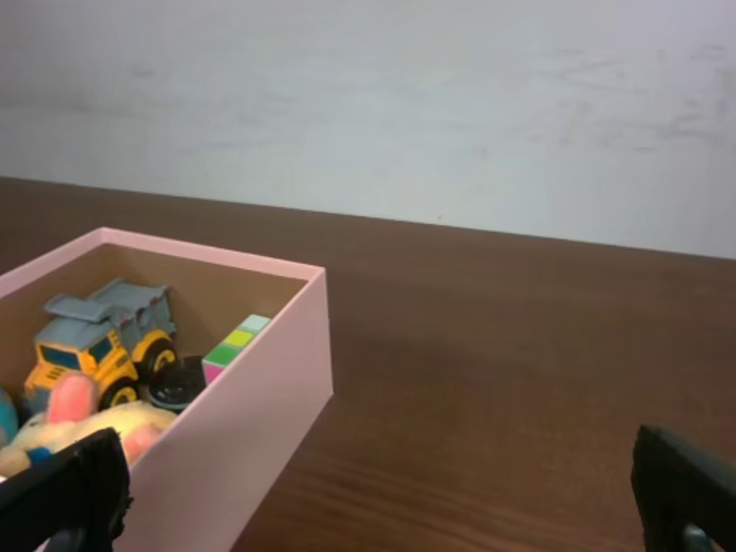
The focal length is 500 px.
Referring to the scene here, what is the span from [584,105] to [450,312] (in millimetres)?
273

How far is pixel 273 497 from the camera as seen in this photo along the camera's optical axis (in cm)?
28.7

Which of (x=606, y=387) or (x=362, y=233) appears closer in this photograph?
(x=606, y=387)

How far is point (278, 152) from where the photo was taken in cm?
65.3

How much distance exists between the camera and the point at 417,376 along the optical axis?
38.0cm

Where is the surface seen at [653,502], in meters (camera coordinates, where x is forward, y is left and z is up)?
(0.087, -0.050, -0.040)

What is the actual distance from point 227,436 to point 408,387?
165 millimetres

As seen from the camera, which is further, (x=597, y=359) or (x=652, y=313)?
(x=652, y=313)

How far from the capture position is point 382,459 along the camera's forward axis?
0.31 m

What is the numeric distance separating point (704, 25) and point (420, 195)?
1.071 feet

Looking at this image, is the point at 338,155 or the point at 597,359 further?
the point at 338,155

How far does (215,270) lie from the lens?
0.34 m

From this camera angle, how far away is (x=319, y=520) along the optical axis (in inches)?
10.82

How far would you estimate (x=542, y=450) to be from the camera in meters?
0.32

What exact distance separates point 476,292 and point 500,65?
0.817ft

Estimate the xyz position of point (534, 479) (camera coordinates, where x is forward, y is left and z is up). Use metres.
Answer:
(0.298, -0.100, -0.122)

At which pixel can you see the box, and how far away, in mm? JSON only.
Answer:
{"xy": [249, 414], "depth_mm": 251}

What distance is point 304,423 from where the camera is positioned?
0.33 m
